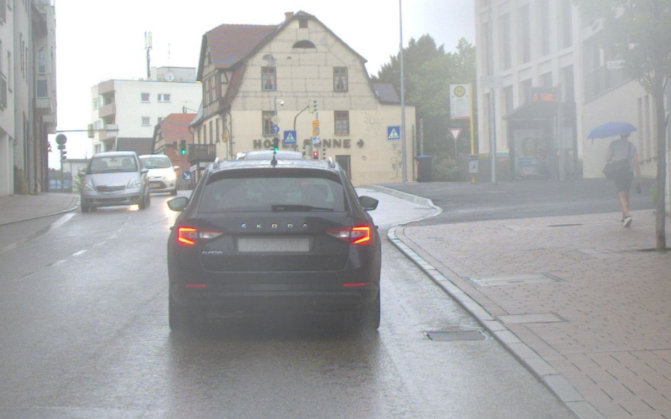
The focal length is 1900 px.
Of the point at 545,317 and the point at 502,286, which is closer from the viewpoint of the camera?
the point at 545,317

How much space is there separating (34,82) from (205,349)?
53.4 m

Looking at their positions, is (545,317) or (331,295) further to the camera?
(545,317)

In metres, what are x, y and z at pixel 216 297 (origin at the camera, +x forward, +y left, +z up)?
(14.82, 0.92, -0.68)

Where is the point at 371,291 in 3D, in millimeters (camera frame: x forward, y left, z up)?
(14861, -282, -639)

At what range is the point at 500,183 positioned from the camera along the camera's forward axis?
6337 centimetres

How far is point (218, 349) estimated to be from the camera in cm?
1465

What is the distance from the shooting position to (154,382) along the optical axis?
12.6 m

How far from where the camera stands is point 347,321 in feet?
50.6

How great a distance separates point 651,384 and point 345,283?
3.11 meters

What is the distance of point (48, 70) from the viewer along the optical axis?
67.4m

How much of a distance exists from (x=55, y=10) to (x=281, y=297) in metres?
62.7

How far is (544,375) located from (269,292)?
2.53 m

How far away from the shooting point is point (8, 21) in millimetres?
57884

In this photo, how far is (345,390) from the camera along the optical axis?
1241 centimetres

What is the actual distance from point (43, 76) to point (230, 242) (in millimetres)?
57517

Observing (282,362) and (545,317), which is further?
(545,317)

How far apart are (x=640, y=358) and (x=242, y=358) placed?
10.2 feet

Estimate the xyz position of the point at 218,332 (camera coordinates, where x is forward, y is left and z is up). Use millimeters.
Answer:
(14808, 910, -950)

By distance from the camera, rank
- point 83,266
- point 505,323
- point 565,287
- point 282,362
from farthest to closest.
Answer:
point 83,266, point 565,287, point 505,323, point 282,362

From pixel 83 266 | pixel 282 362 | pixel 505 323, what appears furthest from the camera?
pixel 83 266

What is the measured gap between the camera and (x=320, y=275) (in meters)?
14.9

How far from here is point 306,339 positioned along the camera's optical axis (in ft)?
49.5
